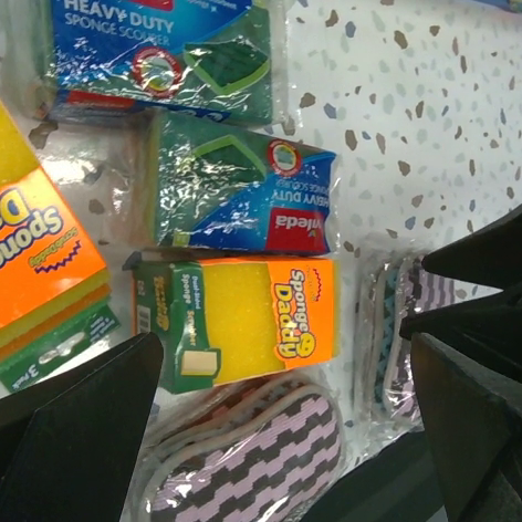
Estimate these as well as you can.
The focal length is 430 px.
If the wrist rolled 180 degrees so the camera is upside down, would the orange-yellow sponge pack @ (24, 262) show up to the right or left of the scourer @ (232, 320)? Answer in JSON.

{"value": "right"}

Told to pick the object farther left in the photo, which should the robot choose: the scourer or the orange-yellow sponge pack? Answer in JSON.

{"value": "the orange-yellow sponge pack"}

